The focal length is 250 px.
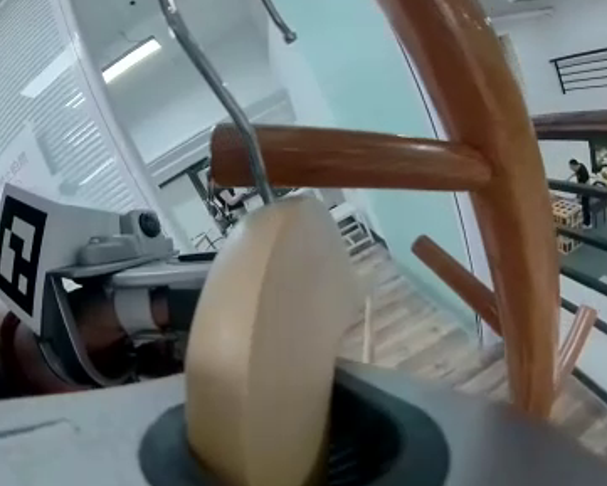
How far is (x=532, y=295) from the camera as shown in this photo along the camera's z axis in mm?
92

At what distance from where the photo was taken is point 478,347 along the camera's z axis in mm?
1111

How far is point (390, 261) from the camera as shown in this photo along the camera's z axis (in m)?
2.222

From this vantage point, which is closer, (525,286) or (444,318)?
(525,286)

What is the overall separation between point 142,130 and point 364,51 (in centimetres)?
324.0

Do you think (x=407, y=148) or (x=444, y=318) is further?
(x=444, y=318)

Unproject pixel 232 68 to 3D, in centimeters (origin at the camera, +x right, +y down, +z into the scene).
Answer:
(-95.6, -234.2, 290.1)

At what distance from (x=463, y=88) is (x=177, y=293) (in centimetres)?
14.5

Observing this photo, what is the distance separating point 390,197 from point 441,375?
1.010 metres

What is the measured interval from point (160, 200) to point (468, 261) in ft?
3.863

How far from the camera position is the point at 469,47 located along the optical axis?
0.058 metres

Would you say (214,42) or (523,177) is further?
(214,42)

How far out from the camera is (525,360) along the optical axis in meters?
0.111

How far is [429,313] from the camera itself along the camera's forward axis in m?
1.490

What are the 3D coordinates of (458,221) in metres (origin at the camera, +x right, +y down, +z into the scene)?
(0.610, -0.081, 0.906)

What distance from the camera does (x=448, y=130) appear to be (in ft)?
0.264

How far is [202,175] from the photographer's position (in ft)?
11.397
